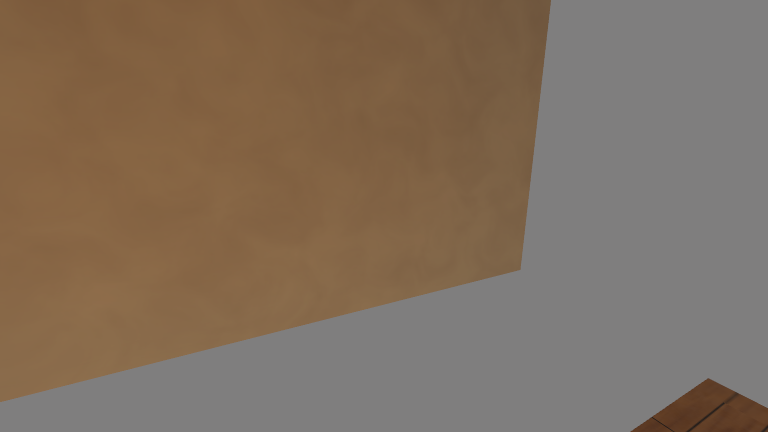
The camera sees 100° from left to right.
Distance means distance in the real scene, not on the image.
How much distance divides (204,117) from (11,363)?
4.476 ft

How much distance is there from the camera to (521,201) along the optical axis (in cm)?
257.3

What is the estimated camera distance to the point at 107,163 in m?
1.39

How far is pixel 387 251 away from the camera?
2.12m

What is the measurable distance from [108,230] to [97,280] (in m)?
0.24

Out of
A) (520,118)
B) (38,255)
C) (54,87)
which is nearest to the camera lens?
(54,87)

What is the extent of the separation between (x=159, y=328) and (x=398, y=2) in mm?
2150

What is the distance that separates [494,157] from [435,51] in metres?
0.85

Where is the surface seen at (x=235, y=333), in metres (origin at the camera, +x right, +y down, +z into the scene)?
(-0.837, 0.662, 1.803)

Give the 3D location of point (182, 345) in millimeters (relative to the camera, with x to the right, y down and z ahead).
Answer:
(-1067, 686, 1694)

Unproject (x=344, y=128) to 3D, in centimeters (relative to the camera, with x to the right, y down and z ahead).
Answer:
(-22.3, -49.5, 181.0)

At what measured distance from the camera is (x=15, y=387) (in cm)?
142.6

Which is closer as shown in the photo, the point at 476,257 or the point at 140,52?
the point at 140,52

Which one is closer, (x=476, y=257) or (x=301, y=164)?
(x=301, y=164)

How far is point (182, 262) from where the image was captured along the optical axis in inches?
63.18

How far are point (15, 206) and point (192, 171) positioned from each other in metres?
0.65

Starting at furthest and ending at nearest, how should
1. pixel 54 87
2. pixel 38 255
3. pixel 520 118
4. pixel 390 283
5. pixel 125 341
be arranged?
1. pixel 520 118
2. pixel 390 283
3. pixel 125 341
4. pixel 38 255
5. pixel 54 87

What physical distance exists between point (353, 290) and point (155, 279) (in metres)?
1.07

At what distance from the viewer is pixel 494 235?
252.7cm

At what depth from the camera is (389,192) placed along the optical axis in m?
2.03

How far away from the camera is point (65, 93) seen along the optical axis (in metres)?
1.28

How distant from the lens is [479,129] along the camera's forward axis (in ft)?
7.30

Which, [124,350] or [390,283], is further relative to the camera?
[390,283]
